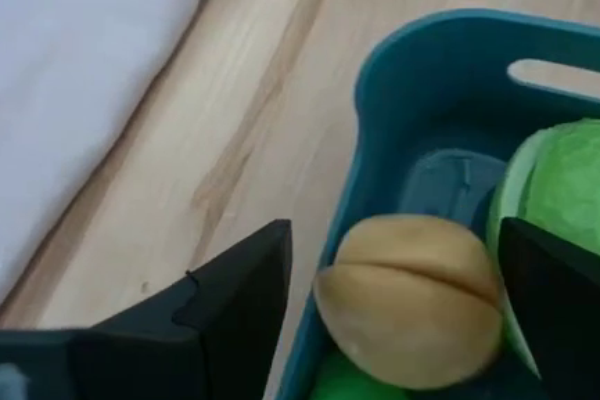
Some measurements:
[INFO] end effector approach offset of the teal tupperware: 1.6 inches
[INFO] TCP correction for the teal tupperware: 0.8 inches right; 0.8 inches up
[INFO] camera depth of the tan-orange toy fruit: 3.6 inches
